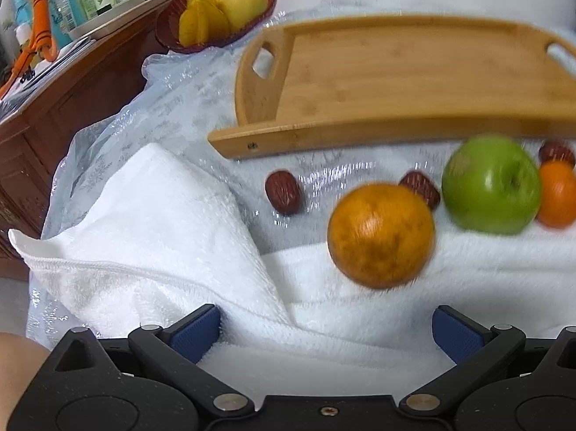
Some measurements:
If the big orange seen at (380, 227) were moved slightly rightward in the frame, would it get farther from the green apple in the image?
No
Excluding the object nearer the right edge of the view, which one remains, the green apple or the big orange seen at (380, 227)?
The big orange
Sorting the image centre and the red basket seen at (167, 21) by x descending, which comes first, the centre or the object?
The centre
